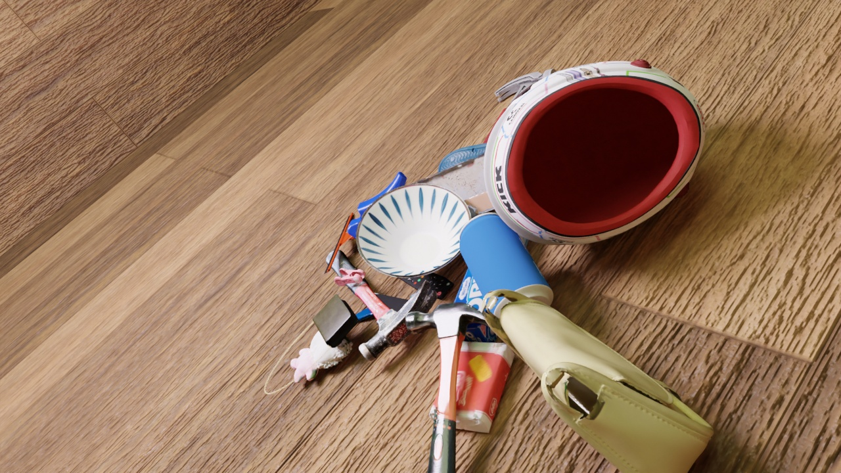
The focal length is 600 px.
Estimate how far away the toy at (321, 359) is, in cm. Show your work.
Opposite edges: (293, 381), (351, 343)
Actual size ≈ 10.9 cm
Apparent size = √((351 − 293)² + (381 − 343)²) = 69 px
Depth = focal length × actual size ÷ apparent size = 600 × 10.9 ÷ 69 = 94.8 cm
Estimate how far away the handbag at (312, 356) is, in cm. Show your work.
Opposite edges: (345, 301), (264, 394)
Actual size ≈ 18.6 cm
Apparent size = √((345 − 264)² + (394 − 301)²) = 123 px
Depth = focal length × actual size ÷ apparent size = 600 × 18.6 ÷ 123 = 90.7 cm
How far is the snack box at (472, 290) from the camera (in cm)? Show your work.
Opposite edges: (521, 238), (489, 342)
Actual size ≈ 15.8 cm
Apparent size = √((521 − 489)² + (342 − 238)²) = 109 px
Depth = focal length × actual size ÷ apparent size = 600 × 15.8 ÷ 109 = 87.0 cm
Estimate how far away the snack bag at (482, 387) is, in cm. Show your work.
Opposite edges: (489, 342), (476, 432)
Actual size ≈ 11.4 cm
Apparent size = √((489 − 476)² + (432 − 342)²) = 91 px
Depth = focal length × actual size ÷ apparent size = 600 × 11.4 ÷ 91 = 75.2 cm
